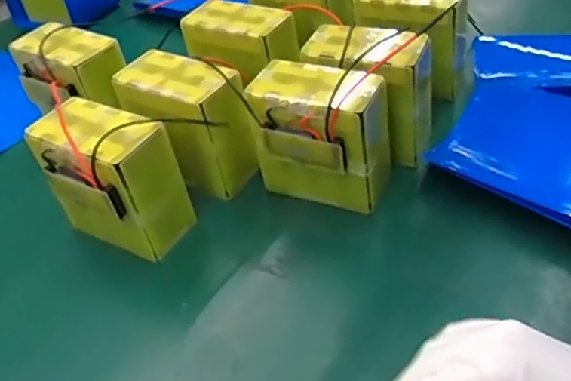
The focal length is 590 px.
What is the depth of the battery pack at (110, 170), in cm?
65.6
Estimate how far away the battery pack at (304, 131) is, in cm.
67.1
